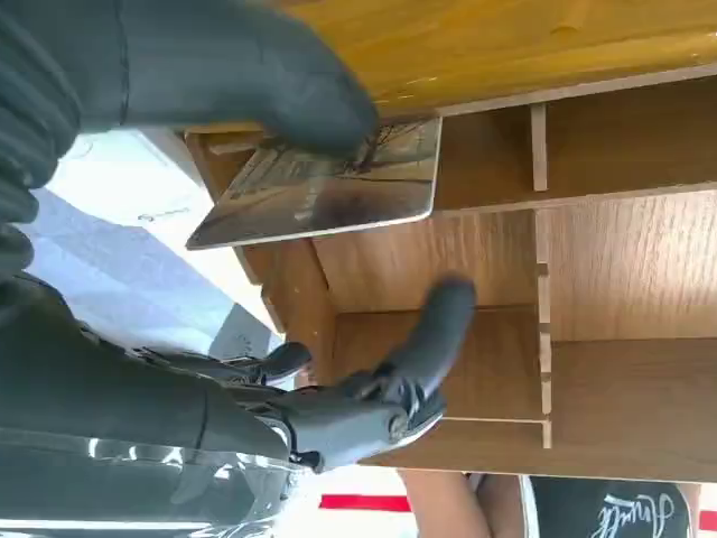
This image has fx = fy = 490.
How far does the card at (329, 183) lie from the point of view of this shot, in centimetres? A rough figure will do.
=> 11 centimetres
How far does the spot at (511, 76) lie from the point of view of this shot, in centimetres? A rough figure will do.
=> 12 centimetres
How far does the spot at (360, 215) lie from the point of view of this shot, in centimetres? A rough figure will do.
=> 10 centimetres
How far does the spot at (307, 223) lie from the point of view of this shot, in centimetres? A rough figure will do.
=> 10 centimetres
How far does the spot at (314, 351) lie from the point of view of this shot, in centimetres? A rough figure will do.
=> 22 centimetres
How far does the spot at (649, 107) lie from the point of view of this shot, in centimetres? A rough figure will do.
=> 14 centimetres
